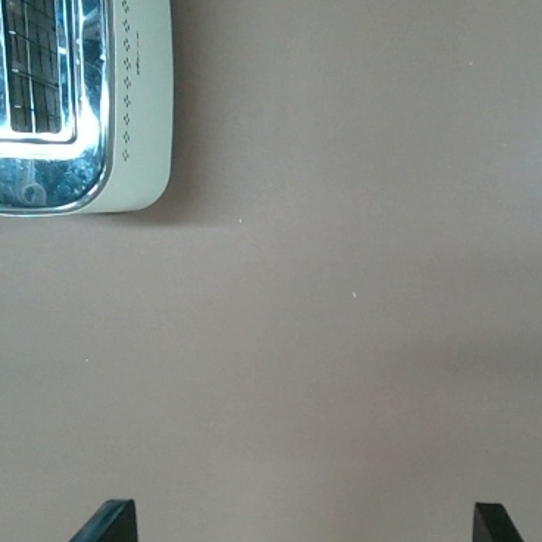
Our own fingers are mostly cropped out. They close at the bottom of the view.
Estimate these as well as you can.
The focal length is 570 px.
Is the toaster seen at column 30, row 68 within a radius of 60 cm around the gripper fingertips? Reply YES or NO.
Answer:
YES
